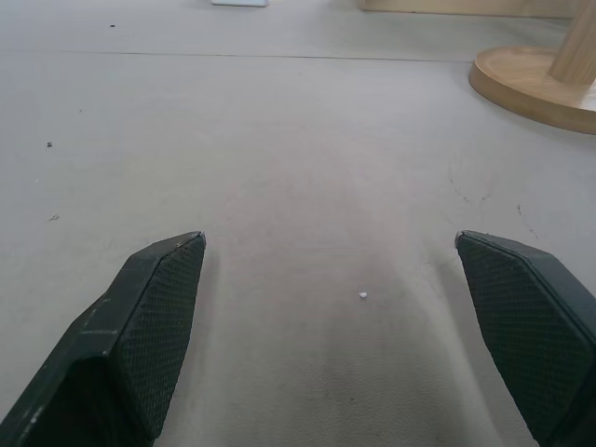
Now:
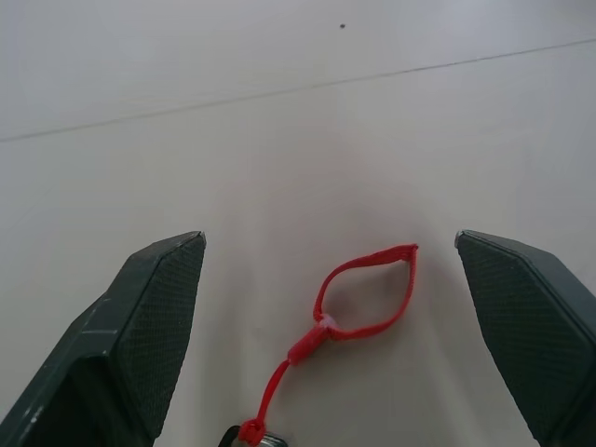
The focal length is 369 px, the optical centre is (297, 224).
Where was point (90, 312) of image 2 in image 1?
on the gripper
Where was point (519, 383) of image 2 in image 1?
on the gripper
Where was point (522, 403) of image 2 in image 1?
on the gripper
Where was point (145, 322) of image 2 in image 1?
on the gripper
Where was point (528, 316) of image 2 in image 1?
on the gripper
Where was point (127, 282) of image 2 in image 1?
on the gripper
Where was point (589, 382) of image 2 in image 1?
on the gripper
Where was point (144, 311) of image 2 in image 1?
on the gripper
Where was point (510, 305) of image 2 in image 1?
on the gripper
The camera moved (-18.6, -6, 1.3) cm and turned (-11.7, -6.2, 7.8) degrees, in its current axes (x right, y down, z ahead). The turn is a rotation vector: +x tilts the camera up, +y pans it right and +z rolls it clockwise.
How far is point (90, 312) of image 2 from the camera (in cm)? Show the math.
Same point in image 1: it moves with the camera, so can't triangulate
Depth by eye ≈ 6.2 cm
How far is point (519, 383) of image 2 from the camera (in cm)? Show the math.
Same point in image 1: it moves with the camera, so can't triangulate
Depth by eye ≈ 7.2 cm
